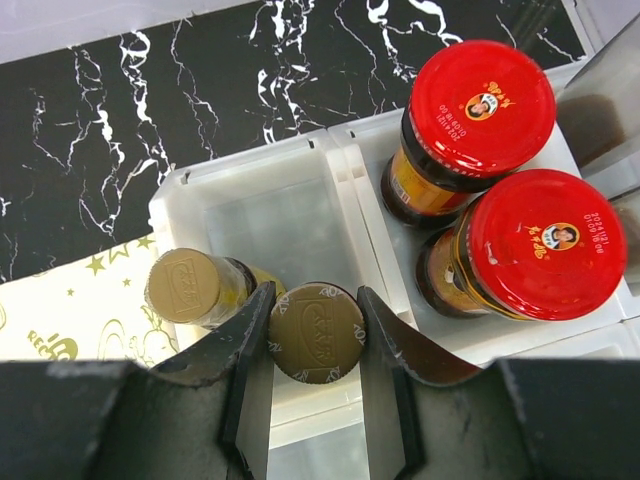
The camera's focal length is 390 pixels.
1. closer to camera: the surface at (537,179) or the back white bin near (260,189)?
the surface at (537,179)
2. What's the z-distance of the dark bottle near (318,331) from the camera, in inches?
approximately 4.4 inches
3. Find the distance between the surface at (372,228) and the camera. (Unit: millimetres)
approximately 227 millimetres
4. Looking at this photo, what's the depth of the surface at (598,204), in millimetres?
approximately 166 millimetres
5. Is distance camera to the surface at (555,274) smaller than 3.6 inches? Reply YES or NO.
NO
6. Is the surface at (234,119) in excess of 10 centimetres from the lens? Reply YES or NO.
YES
